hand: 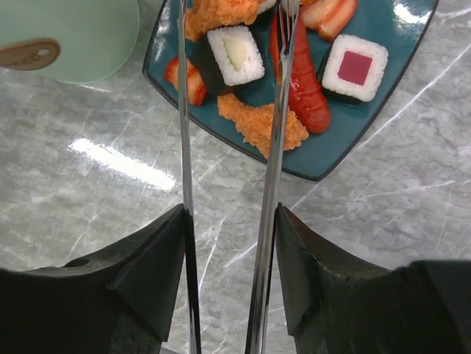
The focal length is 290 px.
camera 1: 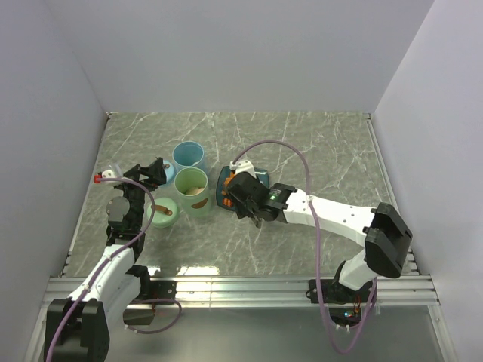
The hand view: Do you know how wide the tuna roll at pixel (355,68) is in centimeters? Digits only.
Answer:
4.4
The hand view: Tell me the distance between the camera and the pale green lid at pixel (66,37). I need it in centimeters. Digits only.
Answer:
16.4
